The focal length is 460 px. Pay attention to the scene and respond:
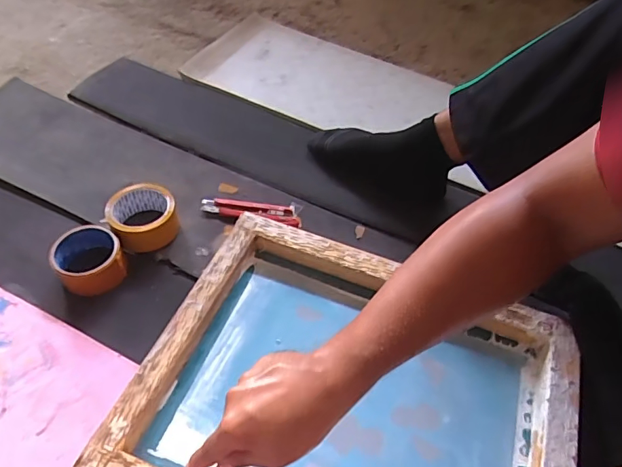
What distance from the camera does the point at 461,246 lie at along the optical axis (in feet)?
1.27

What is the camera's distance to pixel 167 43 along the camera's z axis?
40.13 inches

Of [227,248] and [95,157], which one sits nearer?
[227,248]

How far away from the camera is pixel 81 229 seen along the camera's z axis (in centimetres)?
62.9

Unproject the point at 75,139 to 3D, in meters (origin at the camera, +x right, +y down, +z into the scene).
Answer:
(-0.425, -0.170, 0.829)

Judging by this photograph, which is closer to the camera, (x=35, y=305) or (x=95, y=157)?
(x=35, y=305)

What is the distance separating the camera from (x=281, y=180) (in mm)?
756

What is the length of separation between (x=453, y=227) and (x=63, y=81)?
861 millimetres

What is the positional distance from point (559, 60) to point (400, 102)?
44.7 cm

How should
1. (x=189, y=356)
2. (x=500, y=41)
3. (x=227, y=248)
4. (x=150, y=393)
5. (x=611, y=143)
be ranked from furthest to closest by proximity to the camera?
(x=500, y=41)
(x=227, y=248)
(x=189, y=356)
(x=150, y=393)
(x=611, y=143)

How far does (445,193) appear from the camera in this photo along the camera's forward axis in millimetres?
755

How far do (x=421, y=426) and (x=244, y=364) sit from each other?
223 mm

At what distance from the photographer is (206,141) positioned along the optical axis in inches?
32.72

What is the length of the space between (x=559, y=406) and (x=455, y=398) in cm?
11.1

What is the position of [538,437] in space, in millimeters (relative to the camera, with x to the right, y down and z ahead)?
(254, 228, 513)

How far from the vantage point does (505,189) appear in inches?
15.93

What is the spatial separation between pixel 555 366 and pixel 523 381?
0.04 metres

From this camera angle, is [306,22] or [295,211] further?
[306,22]

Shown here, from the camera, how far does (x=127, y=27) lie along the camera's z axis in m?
1.06

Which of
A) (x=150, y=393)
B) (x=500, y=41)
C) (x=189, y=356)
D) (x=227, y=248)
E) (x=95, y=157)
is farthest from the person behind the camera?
(x=500, y=41)

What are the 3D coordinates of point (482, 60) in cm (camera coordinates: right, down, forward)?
(38.7, -39.0, 103.5)

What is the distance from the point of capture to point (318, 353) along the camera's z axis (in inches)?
16.21

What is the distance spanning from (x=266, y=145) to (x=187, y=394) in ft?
1.49
